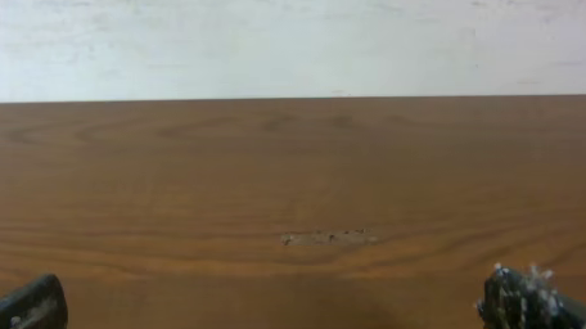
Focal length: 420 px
distance from the surface at (55, 8) to the surface at (339, 257)? [cm]
Answer:
~48.0cm
Next: the surface at (133, 224) or the surface at (404, 107), which is closer to the camera?
Answer:
the surface at (133, 224)
is the surface at (55, 8) behind the surface at (184, 234) depth-wise
(yes/no)
Answer:
yes
Measure the surface at (542, 253) to the surface at (327, 278), straight line. [cm]
Answer:
~17.6cm
The surface at (339, 257) is how far from the camera? [cm]
Answer:
~33.5cm
Work out how far the surface at (184, 234) is from the surface at (404, 107). [cm]
Answer:
~35.6cm
